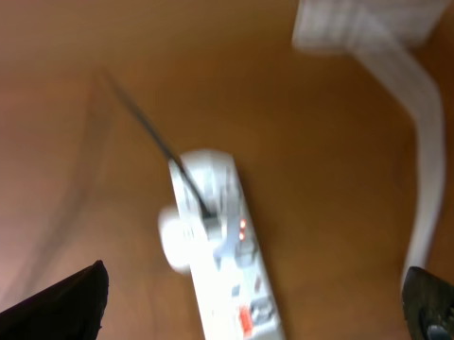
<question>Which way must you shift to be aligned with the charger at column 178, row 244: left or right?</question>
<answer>left</answer>
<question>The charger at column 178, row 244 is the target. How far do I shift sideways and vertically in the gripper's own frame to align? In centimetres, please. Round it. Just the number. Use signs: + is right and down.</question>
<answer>(-7, 10)</answer>
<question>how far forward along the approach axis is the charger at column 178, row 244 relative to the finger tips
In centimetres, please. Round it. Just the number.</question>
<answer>14</answer>
